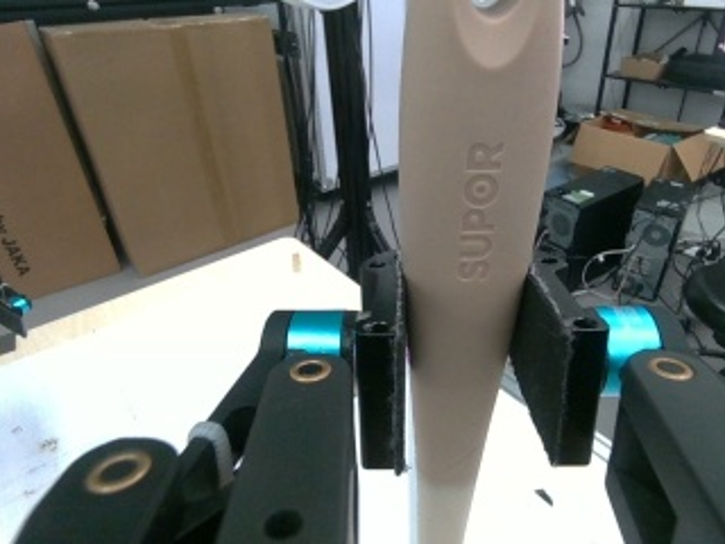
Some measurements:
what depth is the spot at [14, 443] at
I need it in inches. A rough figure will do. In camera coordinates, the spot at [14, 443] has a depth of 22 inches.
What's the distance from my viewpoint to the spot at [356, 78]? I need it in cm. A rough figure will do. In camera coordinates, the spot at [356, 78] has a depth of 145 centimeters.
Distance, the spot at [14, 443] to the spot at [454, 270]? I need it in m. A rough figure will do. Going straight from the spot at [14, 443] to the spot at [454, 270] covers 0.62 meters.
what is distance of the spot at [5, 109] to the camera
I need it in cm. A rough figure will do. The spot at [5, 109] has a depth from the camera of 166 centimeters.
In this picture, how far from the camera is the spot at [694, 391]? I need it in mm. The distance from the camera to the spot at [694, 391] is 61 millimeters.
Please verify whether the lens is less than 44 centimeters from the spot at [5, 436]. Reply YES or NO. NO
